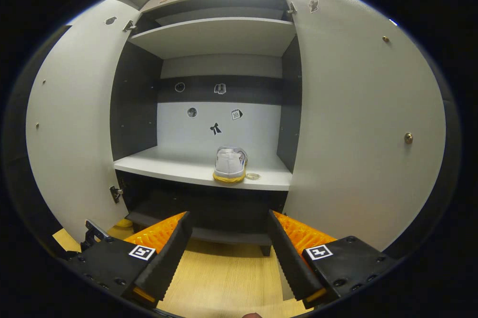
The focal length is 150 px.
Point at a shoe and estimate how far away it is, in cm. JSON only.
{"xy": [230, 166], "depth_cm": 30.2}
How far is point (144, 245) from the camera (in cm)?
7.2
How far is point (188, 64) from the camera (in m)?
0.501
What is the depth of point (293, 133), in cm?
37.5
